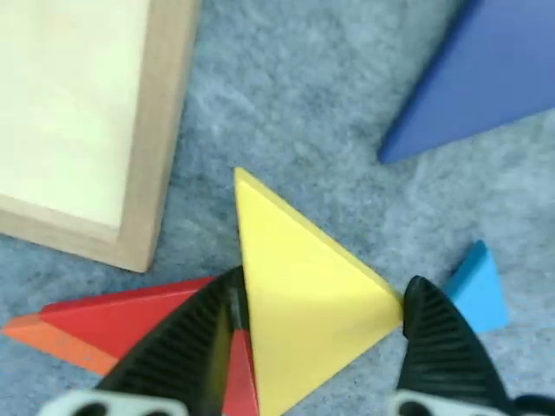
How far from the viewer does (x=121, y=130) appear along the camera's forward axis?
0.11 m

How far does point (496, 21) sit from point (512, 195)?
0.178 ft

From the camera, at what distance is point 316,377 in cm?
12.9

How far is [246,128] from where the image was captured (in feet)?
0.38

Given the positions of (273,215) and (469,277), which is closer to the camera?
(273,215)

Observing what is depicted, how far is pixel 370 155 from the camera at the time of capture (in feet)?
0.38

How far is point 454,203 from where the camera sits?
12.2 cm

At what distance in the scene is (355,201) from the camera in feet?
0.40

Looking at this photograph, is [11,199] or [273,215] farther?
[11,199]

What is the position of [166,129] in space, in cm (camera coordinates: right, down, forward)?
(-3.3, -2.1, 10.6)

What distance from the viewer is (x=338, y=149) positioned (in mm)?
116

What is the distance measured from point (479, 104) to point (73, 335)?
151mm

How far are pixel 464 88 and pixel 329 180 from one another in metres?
0.04

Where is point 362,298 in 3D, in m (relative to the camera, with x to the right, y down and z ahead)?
(0.021, 0.025, 0.110)

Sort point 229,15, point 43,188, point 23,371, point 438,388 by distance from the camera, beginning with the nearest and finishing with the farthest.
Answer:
point 438,388
point 229,15
point 43,188
point 23,371

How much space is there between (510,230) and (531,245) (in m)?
0.01

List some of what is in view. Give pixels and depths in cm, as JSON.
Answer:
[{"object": "large blue triangle", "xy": [486, 78], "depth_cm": 9.5}, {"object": "small light-blue triangle", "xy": [476, 290], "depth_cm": 12.7}, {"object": "red triangle", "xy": [131, 316], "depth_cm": 13.4}, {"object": "yellow triangle", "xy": [299, 303], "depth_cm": 11.1}]

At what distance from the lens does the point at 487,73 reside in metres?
0.10
